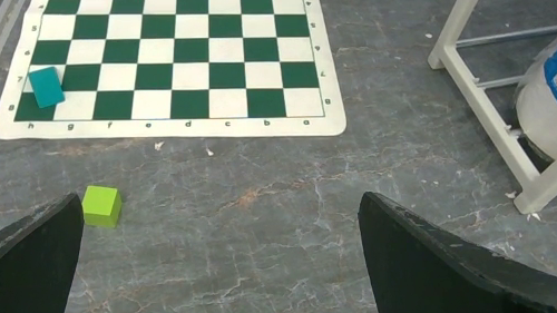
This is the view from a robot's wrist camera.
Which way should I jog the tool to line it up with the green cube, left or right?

left

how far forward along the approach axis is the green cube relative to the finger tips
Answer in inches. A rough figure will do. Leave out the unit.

5

